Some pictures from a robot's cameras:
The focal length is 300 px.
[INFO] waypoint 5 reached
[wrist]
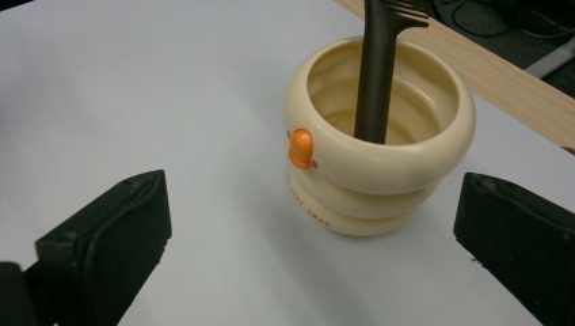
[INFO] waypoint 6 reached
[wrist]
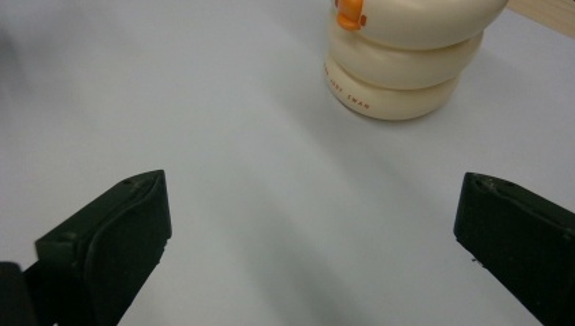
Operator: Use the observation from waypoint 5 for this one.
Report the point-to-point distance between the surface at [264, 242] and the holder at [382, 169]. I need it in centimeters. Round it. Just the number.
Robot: 11
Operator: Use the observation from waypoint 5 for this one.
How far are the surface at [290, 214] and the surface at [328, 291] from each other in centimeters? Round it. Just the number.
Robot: 6
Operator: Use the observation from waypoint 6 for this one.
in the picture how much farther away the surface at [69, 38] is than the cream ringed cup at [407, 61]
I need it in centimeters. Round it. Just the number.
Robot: 13
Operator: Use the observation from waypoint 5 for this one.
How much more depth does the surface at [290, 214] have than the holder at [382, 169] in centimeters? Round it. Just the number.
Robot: 9
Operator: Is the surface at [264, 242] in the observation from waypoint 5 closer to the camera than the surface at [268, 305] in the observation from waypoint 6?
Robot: no
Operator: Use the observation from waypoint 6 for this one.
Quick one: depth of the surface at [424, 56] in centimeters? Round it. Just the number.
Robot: 17
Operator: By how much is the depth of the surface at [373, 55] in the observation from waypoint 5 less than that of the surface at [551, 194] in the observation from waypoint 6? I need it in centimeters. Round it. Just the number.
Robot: 4
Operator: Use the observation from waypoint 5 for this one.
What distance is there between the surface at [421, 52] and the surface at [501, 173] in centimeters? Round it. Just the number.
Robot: 14
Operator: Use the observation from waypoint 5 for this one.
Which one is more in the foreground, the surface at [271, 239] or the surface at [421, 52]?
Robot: surface at [421, 52]
